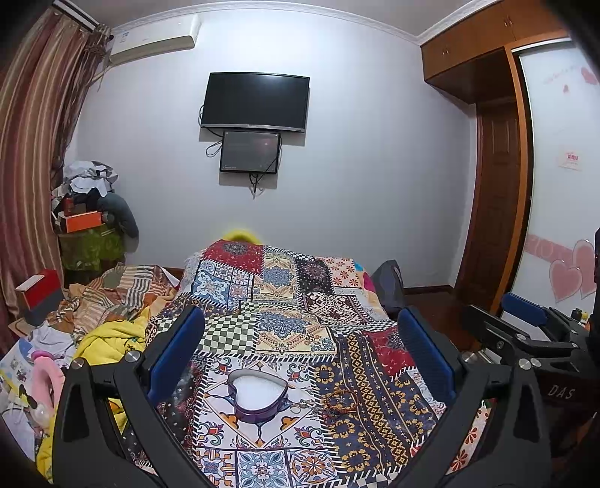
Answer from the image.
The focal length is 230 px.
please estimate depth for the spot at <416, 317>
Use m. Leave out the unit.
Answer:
0.100
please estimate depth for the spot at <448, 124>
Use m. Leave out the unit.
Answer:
1.652
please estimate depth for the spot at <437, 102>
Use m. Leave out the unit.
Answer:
1.584
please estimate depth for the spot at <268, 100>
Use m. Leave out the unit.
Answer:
1.370
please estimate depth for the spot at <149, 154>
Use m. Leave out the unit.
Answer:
1.375
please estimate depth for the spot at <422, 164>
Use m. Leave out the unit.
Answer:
1.711
